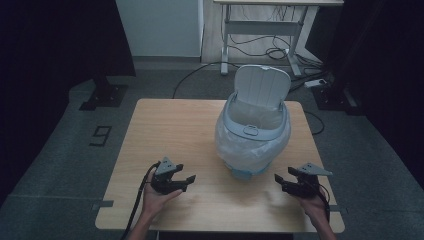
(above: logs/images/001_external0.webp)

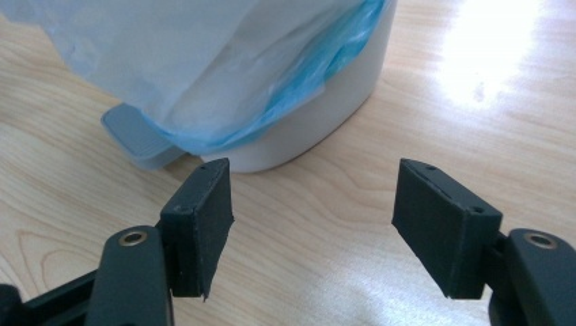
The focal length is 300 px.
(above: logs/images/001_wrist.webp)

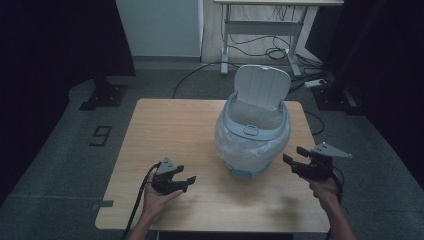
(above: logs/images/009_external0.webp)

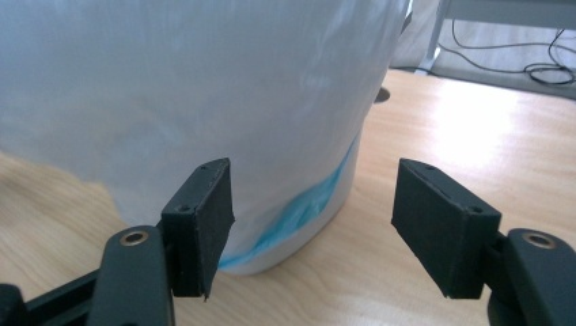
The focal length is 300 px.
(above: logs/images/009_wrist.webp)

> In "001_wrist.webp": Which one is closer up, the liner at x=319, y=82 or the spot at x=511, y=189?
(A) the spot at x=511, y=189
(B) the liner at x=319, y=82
(B) the liner at x=319, y=82
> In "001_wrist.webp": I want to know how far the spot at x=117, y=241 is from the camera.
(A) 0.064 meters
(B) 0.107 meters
(A) 0.064 meters
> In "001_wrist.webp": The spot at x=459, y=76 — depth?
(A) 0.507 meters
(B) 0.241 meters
(B) 0.241 meters
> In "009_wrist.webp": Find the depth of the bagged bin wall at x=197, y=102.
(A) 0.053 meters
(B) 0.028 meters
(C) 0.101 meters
(C) 0.101 meters
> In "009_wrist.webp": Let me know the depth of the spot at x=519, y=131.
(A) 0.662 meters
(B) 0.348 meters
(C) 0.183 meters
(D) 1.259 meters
(B) 0.348 meters
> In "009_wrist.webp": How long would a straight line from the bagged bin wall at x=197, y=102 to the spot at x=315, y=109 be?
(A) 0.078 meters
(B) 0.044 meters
(B) 0.044 meters
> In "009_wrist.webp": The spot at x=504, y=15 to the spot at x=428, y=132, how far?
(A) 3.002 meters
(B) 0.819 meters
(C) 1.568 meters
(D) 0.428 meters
(C) 1.568 meters
